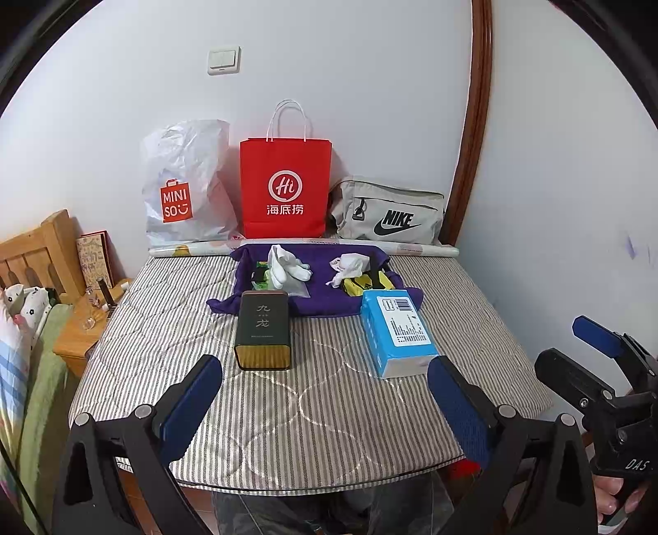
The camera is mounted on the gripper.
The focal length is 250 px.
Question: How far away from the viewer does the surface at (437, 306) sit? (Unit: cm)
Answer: 53.3 cm

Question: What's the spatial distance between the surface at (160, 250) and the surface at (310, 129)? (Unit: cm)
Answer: 53.0 cm

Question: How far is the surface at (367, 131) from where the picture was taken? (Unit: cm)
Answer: 64.9 cm

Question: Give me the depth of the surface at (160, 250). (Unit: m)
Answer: 0.558 m

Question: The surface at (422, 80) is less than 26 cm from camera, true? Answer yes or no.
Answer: no

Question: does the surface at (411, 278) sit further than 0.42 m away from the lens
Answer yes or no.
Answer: yes

